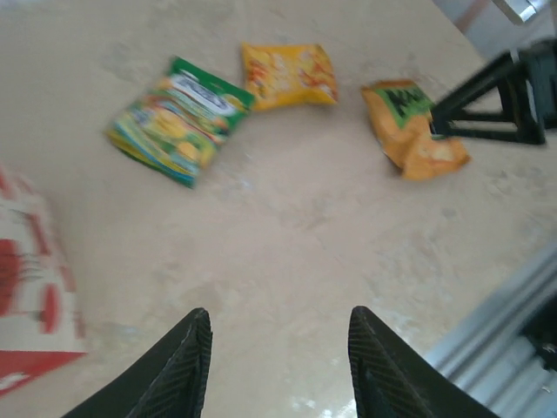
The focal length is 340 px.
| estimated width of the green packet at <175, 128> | 0.124 meters |
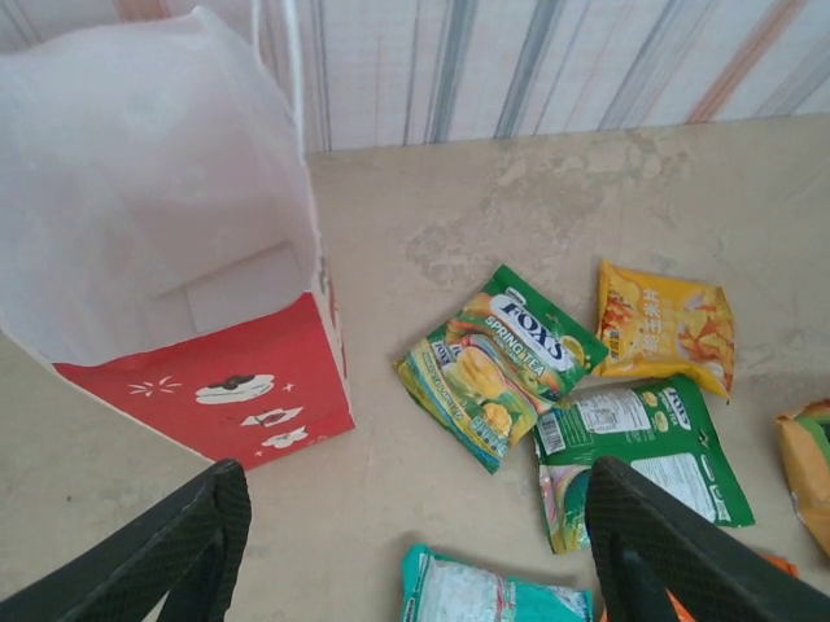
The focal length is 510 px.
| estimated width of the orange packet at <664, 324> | 0.140 meters |
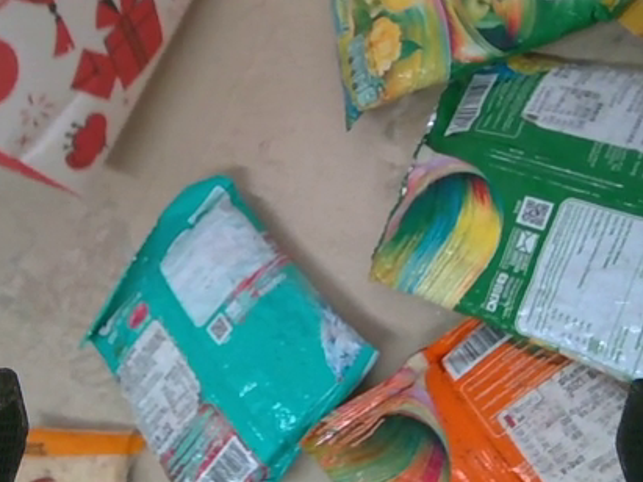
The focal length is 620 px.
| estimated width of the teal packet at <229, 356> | 0.123 meters |
